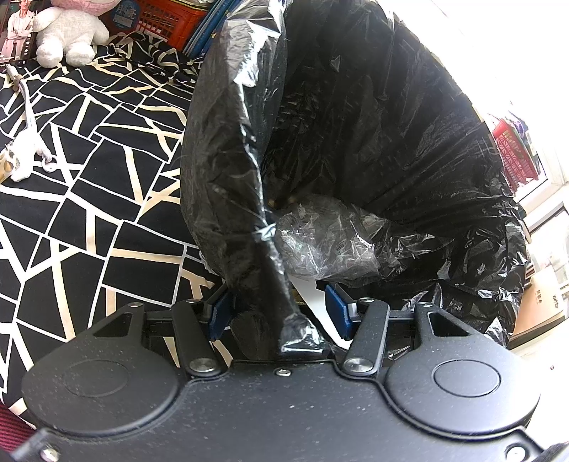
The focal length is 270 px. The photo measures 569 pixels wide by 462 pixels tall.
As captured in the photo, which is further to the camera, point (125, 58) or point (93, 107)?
point (125, 58)

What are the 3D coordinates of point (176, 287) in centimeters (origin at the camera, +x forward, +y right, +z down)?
(23.3, -10.0, 6.1)

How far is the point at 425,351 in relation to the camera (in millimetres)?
60

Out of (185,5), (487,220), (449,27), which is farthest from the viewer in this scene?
(449,27)

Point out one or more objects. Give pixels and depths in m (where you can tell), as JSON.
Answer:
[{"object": "black-and-cream cloth", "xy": [89, 198], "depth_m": 0.216}, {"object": "red crate", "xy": [166, 17], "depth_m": 0.366}, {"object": "black bag", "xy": [355, 149]}, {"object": "white plush toy", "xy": [67, 32]}, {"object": "white sheet", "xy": [309, 295]}, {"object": "white cable", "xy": [28, 141]}]

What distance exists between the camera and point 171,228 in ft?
0.860

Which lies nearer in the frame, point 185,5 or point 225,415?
point 225,415

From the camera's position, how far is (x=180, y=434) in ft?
0.118

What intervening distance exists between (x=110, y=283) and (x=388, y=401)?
0.753ft

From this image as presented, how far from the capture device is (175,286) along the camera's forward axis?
23.2 cm

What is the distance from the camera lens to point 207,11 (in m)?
0.365

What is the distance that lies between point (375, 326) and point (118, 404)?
0.255ft

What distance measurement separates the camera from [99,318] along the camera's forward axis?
17.2 centimetres

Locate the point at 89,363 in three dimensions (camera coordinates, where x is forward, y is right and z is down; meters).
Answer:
(0.049, -0.051, 0.037)

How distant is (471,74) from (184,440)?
2.601ft

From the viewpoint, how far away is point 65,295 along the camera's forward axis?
162 mm

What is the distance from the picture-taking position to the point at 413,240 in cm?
22.7

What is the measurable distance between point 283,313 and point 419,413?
4.7 cm
